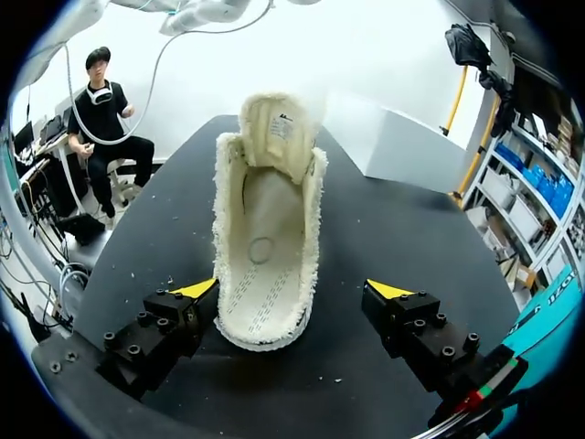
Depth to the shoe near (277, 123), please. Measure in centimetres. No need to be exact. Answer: 15 centimetres.
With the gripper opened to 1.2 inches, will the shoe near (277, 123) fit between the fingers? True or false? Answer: False.
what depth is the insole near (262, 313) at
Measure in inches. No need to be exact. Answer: 5 inches.
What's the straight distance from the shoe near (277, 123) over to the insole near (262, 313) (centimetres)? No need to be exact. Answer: 14 centimetres.
